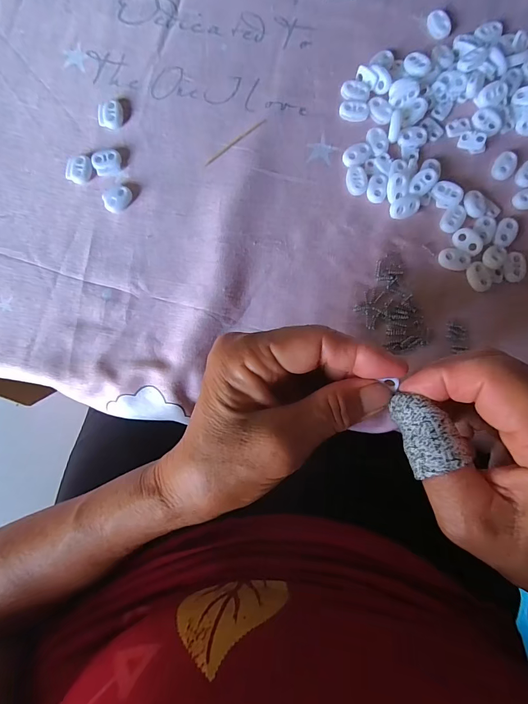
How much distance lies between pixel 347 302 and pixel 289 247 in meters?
0.060

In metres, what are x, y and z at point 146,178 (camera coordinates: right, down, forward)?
(-0.092, -0.135, 0.278)

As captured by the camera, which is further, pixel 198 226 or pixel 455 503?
pixel 198 226

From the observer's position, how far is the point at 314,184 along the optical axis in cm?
27.5

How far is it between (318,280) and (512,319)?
0.144 meters

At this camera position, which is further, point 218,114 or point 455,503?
point 218,114

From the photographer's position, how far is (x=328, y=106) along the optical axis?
0.281 metres

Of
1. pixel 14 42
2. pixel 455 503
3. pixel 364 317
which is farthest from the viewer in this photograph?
pixel 14 42

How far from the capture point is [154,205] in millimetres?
275

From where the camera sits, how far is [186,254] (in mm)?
270

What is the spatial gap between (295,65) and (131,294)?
0.224 meters

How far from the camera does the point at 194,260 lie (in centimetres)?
26.9

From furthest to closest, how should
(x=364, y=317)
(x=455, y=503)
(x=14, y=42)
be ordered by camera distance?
(x=14, y=42) → (x=364, y=317) → (x=455, y=503)

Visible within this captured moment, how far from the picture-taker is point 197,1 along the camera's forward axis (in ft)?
0.954

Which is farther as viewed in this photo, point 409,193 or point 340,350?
point 409,193

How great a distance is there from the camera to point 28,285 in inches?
10.57

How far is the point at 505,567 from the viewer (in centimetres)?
15.0

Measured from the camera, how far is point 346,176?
27.3 cm

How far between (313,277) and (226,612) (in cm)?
21.0

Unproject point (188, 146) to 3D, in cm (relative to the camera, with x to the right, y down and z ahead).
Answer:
(-5.9, -16.2, 27.9)

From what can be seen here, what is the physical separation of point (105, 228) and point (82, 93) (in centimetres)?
11.5

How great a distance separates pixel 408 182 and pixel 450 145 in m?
0.051

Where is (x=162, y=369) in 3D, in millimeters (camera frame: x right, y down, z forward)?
(-73, 13, 257)
